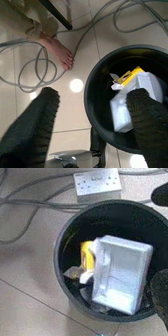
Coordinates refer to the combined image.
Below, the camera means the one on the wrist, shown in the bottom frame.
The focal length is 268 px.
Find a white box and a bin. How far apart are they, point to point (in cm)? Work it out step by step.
White box: pixel (120, 275), depth ~ 55.2 cm
Bin: pixel (69, 236), depth ~ 55.7 cm
Offset in the image plane ~ 13.3 cm
Depth offset = 55.7 - 55.2 = 0.5 cm
Total distance = sqrt(offset in the image plane**2 + depth offset**2) = sqrt(13.3**2 + 0.5**2) = 13.3 cm
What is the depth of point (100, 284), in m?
0.580
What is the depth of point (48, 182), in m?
0.826
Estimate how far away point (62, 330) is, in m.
0.709
